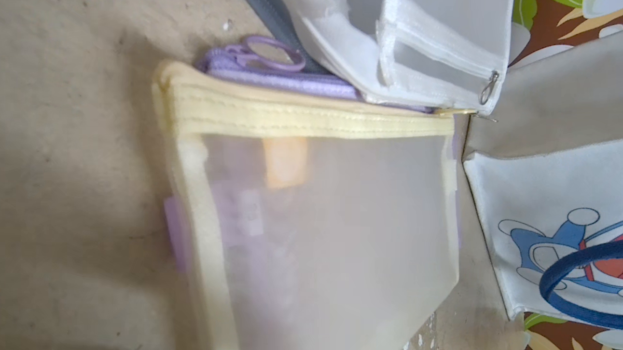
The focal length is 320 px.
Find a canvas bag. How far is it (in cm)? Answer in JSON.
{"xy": [597, 165], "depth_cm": 28.1}
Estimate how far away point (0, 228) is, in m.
0.065
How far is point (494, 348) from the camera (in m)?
0.407
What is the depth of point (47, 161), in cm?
7.1
